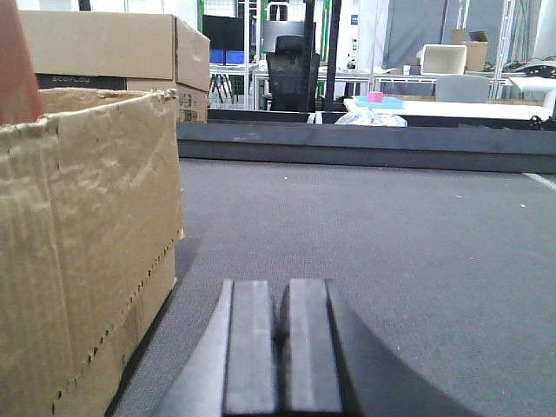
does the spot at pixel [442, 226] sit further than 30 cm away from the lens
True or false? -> true
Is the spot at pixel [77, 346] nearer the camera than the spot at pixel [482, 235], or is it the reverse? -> spot at pixel [77, 346]
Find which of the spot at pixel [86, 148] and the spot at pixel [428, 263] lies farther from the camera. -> spot at pixel [428, 263]
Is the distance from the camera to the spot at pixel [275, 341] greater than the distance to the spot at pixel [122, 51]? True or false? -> false
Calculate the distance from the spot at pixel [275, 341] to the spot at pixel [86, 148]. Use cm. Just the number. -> 17.2
